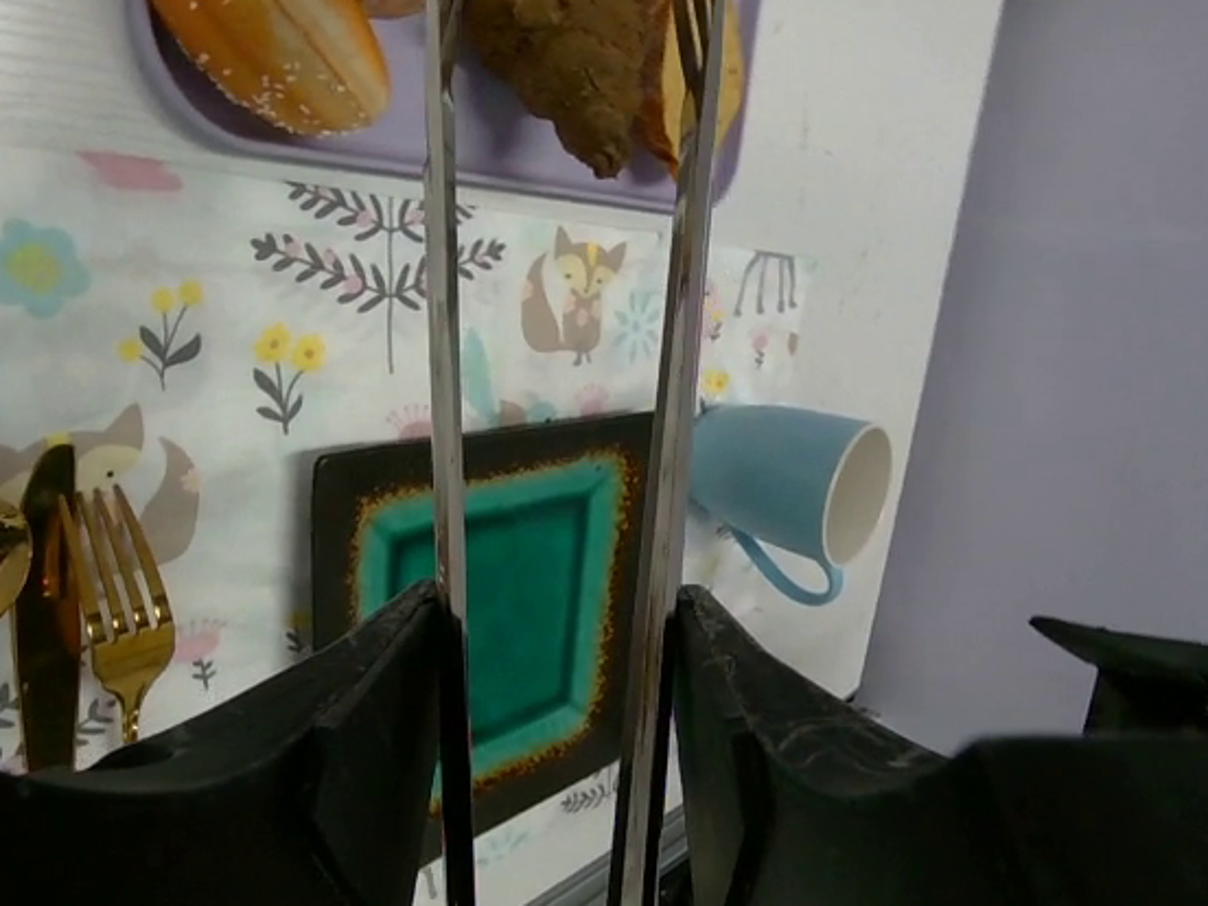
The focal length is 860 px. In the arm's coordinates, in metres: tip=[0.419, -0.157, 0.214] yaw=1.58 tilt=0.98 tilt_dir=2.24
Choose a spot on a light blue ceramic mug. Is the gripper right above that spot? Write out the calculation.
Light blue ceramic mug: at (797, 480)
Where the gripper would land: (104, 419)
Offset right in the picture ≈ 0.304 m
Offset up in the picture ≈ -0.079 m
Picture right, in the arm's axes = (cos(yaw), sin(yaw)) = (cos(1.58), sin(1.58)) = (-0.009, 1.000)
Picture up, in the arm's axes = (-sin(yaw), cos(yaw)) = (-1.000, -0.009)
Move = offset right × picture right + offset up × picture up = 0.304 × (-0.009, 1.000) + (-0.079) × (-1.000, -0.009) = (0.076, 0.305) m
Goal = tip + move = (0.419, -0.157) + (0.076, 0.305) = (0.495, 0.148) m
Distance to move = √(0.076² + 0.305²) = 0.314 m
Lined up (within 0.02 m)? 0.314 ≥ 0.02, so no
